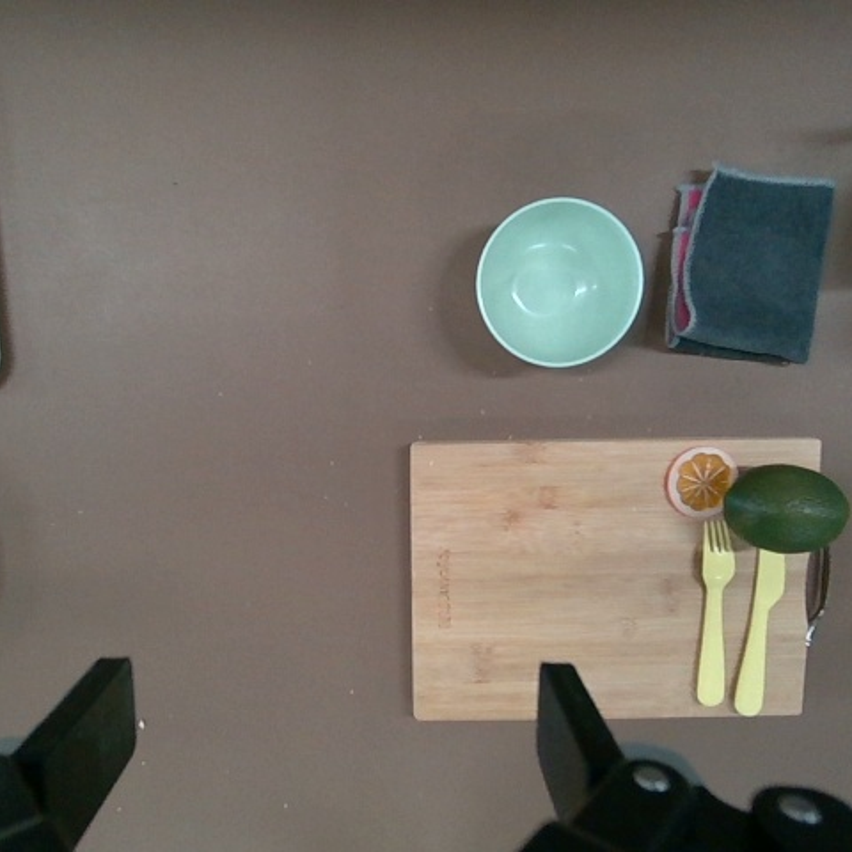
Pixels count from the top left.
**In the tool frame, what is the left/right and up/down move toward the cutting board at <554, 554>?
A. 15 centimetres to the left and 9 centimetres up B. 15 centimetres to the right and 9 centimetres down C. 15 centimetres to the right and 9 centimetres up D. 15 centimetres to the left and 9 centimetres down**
B.

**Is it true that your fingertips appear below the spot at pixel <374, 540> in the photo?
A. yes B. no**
A.

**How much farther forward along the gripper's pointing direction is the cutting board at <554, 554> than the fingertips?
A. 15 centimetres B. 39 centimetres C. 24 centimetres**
B.

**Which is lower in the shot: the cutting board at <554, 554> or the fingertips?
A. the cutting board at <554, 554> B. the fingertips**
B.

